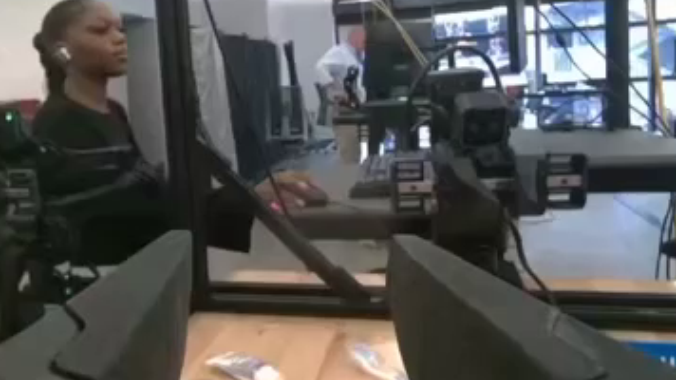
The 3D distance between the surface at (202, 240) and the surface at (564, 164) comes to 45.0 cm.
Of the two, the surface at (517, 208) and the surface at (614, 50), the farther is the surface at (614, 50).
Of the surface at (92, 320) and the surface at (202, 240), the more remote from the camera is the surface at (202, 240).
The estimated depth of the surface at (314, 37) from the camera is 472.1 cm.
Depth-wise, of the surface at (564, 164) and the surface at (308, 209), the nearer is the surface at (564, 164).
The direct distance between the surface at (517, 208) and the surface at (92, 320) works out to 55.9 cm.
